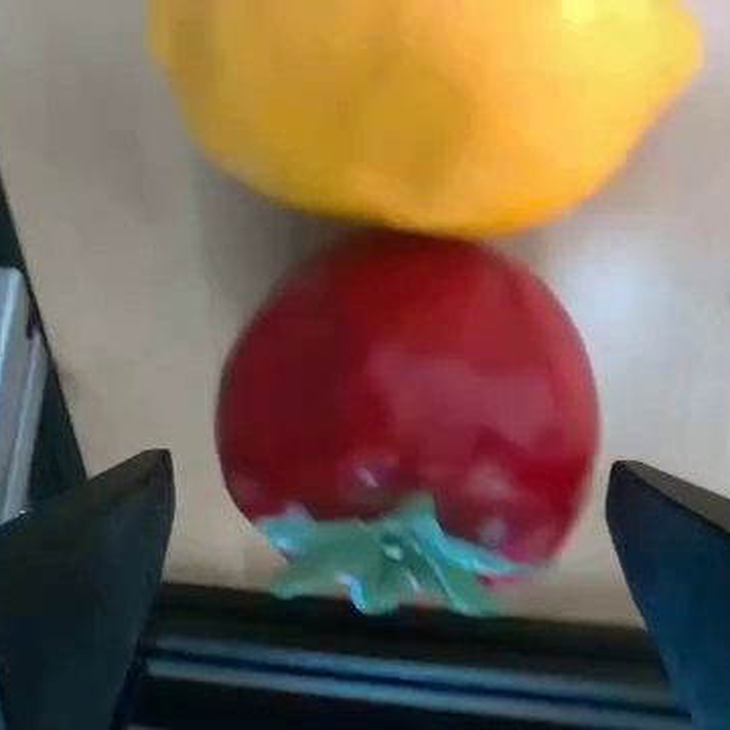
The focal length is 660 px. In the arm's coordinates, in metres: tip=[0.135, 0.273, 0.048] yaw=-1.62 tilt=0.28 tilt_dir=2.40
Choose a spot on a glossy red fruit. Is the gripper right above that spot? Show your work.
Glossy red fruit: at (408, 388)
Spot straight below the gripper: (403, 480)
Offset right in the image ≈ 0.000 m
Offset up in the image ≈ 0.021 m
Image right, in the arm's axes = (cos(yaw), sin(yaw)) = (cos(-1.62), sin(-1.62)) = (-0.049, -0.999)
Image up, in the arm's axes = (-sin(yaw), cos(yaw)) = (0.999, -0.049)
Move = offset right × image right + offset up × image up = 0.000 × (-0.049, -0.999) + 0.021 × (0.999, -0.049) = (0.021, -0.001) m
New position = tip + move = (0.135, 0.273) + (0.021, -0.001) = (0.156, 0.272) m
Length of the move = √(0.021² + (-0.001)²) = 0.021 m
Lined up (within 0.02 m)? 0.021 ≥ 0.02, so no
